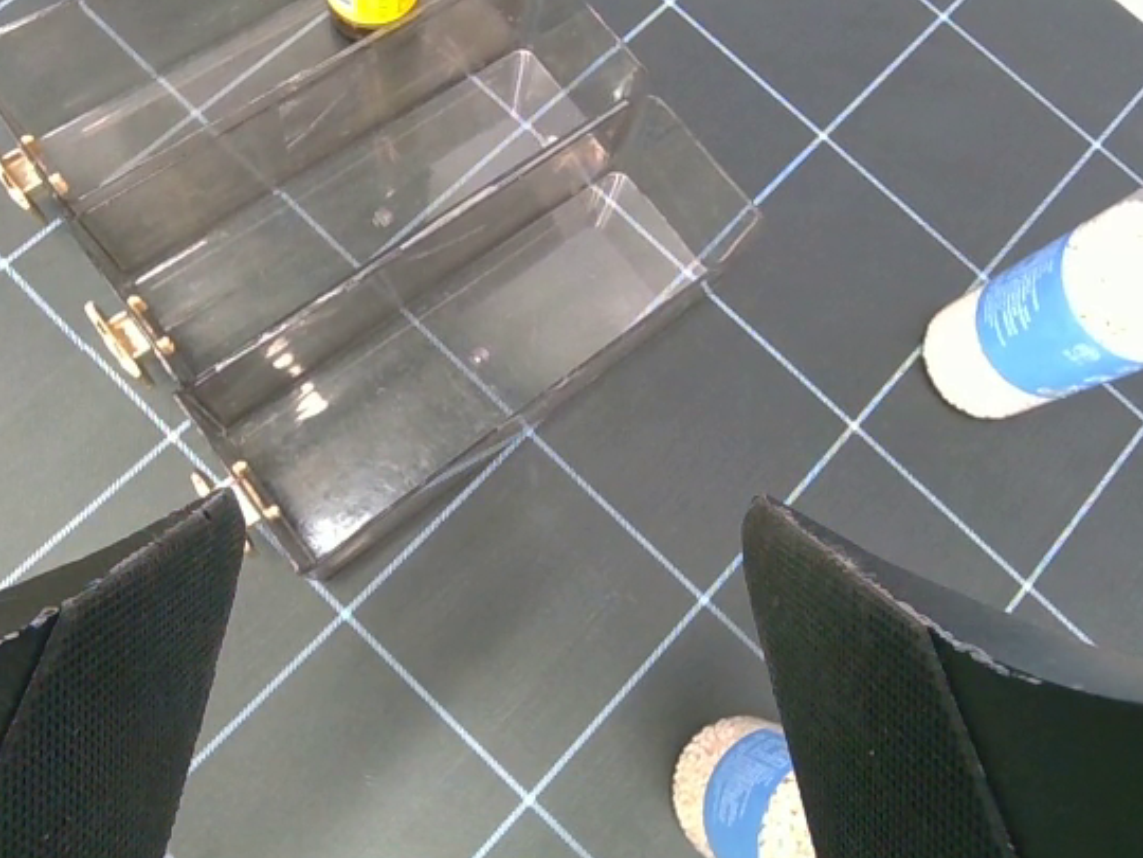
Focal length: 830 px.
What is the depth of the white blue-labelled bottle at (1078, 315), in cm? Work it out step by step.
Physical size ≈ 5.5 cm
Edge pixels: (1040, 250), (1115, 378)
Size in pixels = √((1115 − 1040)² + (378 − 250)²) = 148 px
Depth = focal length × physical size / size in pixels = 830 × 5.5 / 148 = 30.8 cm
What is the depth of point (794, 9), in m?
0.429
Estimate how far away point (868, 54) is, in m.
0.427
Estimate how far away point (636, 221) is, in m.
0.391
